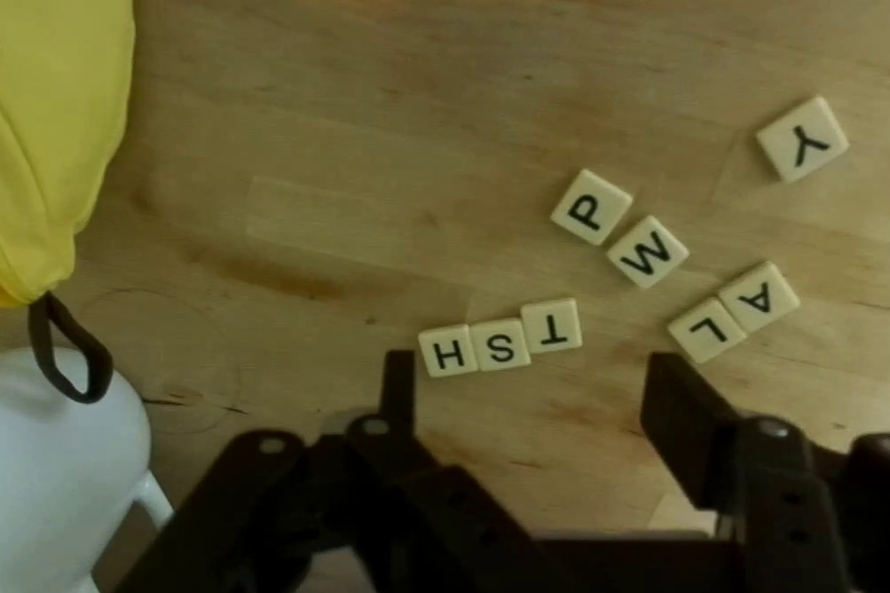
1. how wide would u say one of the tiles is
1.8 cm
2. What is the depth value of the tiles?
23.3 cm
